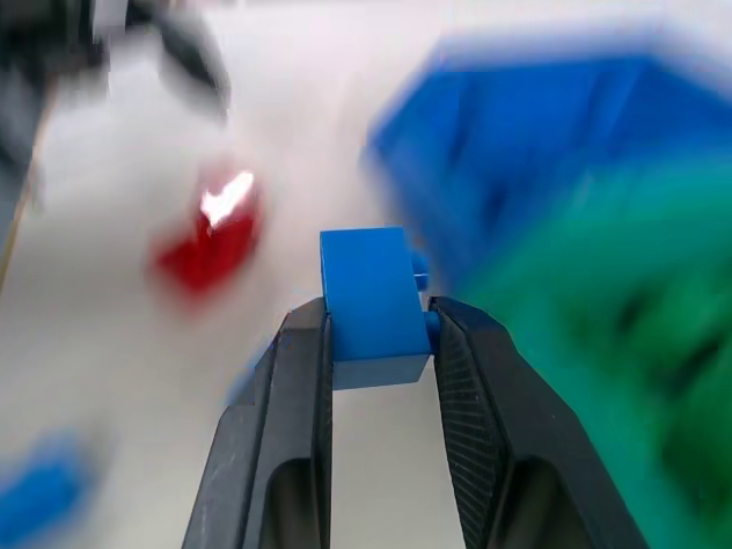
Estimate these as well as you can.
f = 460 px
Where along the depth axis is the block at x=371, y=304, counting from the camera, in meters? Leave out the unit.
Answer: 0.096
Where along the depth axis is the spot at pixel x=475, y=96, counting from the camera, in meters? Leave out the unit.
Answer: 0.244
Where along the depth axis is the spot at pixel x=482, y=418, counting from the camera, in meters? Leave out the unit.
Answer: 0.065
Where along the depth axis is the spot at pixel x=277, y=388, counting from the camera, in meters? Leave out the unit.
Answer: 0.067
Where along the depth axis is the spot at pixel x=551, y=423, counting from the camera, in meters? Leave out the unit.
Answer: 0.061
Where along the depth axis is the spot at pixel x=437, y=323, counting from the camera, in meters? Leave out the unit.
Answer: 0.094
